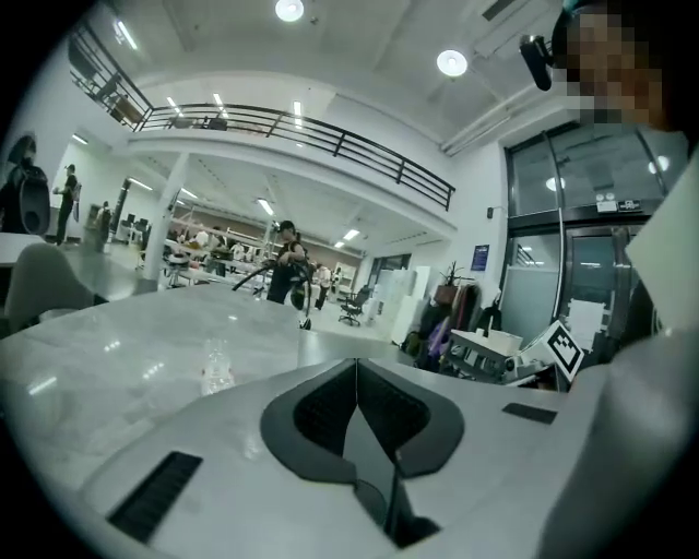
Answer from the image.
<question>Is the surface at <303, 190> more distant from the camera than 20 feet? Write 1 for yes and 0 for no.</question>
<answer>0</answer>
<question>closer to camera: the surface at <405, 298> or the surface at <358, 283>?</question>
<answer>surface at <405, 298></answer>
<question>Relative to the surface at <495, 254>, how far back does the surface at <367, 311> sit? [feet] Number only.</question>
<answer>10.5</answer>
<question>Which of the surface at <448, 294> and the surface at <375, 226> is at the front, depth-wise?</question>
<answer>surface at <448, 294></answer>
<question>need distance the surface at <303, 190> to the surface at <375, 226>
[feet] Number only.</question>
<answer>6.8</answer>
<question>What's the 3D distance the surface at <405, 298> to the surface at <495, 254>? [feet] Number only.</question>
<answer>6.0</answer>
